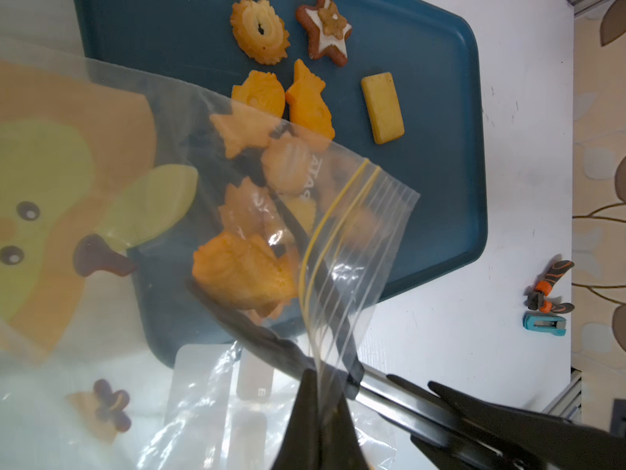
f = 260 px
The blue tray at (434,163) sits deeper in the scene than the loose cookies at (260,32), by 0.102 meters.
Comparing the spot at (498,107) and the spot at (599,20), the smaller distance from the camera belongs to the spot at (498,107).
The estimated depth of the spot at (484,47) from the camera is 0.335 meters.
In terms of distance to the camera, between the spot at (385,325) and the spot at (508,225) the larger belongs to the spot at (508,225).
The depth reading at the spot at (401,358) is 0.281 meters.
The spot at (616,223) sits 0.493 meters from the camera.
